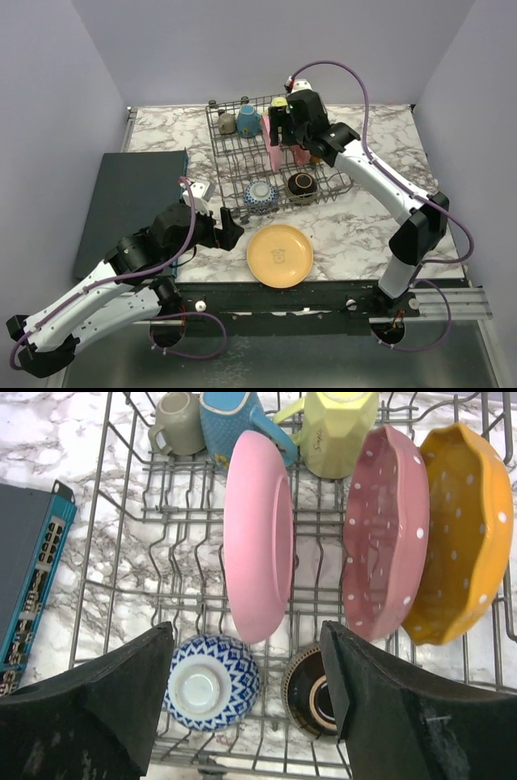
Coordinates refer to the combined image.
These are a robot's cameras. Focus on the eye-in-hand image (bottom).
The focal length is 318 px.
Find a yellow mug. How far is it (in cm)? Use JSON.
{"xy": [339, 428], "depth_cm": 31.7}
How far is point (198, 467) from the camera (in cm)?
44.0
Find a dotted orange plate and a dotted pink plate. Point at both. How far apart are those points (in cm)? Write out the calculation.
Dotted orange plate: at (456, 529), depth ≈ 26.1 cm
Dotted pink plate: at (386, 529), depth ≈ 27.3 cm
Difference across the image ≈ 5.4 cm
Depth difference = 27.3 − 26.1 = 1.2 cm
Straight-line distance = √(difference across the image² + depth difference²) = √(5.4² + 1.2²) = 5.5 cm
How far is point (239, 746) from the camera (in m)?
0.38
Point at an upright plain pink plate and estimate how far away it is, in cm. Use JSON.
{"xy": [259, 538], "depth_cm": 22.5}
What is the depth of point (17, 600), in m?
0.40
